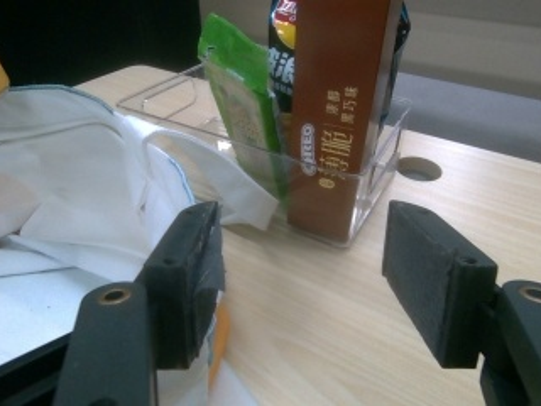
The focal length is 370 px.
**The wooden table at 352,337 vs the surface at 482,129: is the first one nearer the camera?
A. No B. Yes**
B.

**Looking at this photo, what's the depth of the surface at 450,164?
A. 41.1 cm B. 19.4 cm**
A.

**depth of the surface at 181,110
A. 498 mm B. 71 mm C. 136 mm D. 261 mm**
A.

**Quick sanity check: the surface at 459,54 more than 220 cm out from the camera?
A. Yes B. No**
B.

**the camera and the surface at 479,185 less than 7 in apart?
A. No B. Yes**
A.

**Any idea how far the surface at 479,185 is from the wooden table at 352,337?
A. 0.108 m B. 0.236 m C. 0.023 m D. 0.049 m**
B.

